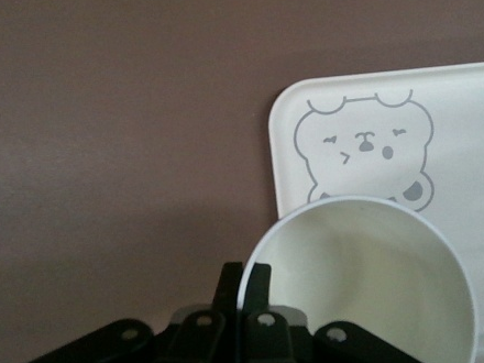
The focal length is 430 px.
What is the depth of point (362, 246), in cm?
20.2
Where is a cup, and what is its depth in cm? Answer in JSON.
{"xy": [362, 261], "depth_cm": 20.3}
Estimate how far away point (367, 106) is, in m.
0.312
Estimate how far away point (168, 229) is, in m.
0.304
